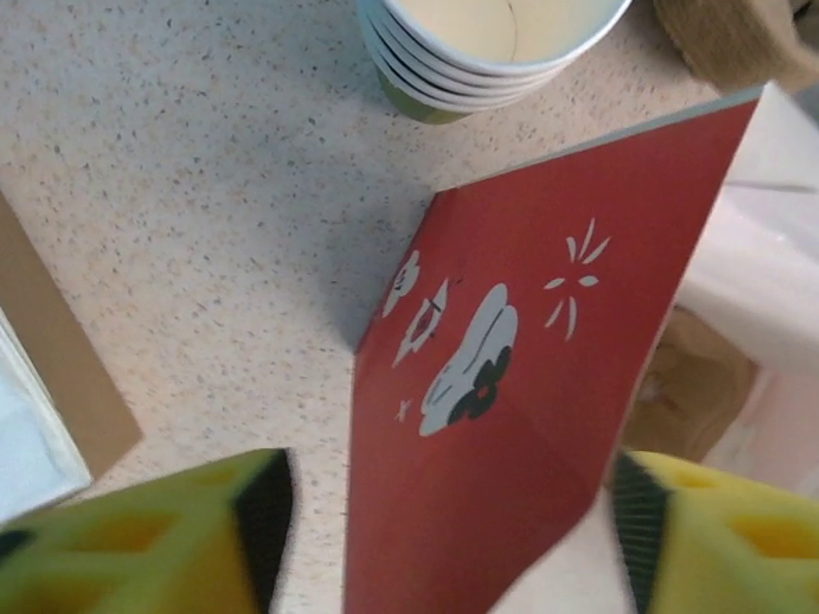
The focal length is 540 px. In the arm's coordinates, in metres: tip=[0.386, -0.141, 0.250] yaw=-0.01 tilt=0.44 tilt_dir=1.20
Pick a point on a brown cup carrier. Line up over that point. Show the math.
Brown cup carrier: at (730, 28)
Going straight down, the gripper lands at: (424, 402)
Error right in the picture ≈ 0.159 m
Error up in the picture ≈ 0.142 m
Picture right, in the arm's axes = (cos(yaw), sin(yaw)) = (cos(-0.01), sin(-0.01)) = (1.000, -0.010)
Picture up, in the arm's axes = (-sin(yaw), cos(yaw)) = (0.010, 1.000)
Move = error right × picture right + error up × picture up = 0.159 × (1.000, -0.010) + 0.142 × (0.010, 1.000) = (0.160, 0.140) m
Target = tip + move = (0.386, -0.141) + (0.160, 0.140) = (0.546, -0.001) m
Length of the move = √(0.160² + 0.140²) = 0.213 m
Already lined up (within 0.02 m)? 0.213 ≥ 0.02, so no
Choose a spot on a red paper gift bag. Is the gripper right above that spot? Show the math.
Red paper gift bag: at (515, 329)
Going straight down, the gripper lands at: (424, 402)
Error right in the picture ≈ 0.019 m
Error up in the picture ≈ 0.021 m
Picture right, in the arm's axes = (cos(yaw), sin(yaw)) = (cos(-0.01), sin(-0.01)) = (1.000, -0.010)
Picture up, in the arm's axes = (-sin(yaw), cos(yaw)) = (0.010, 1.000)
Move = error right × picture right + error up × picture up = 0.019 × (1.000, -0.010) + 0.021 × (0.010, 1.000) = (0.019, 0.021) m
Target = tip + move = (0.386, -0.141) + (0.019, 0.021) = (0.405, -0.120) m
Length of the move = √(0.019² + 0.021²) = 0.028 m
Lined up (within 0.02 m)? 0.028 ≥ 0.02, so no
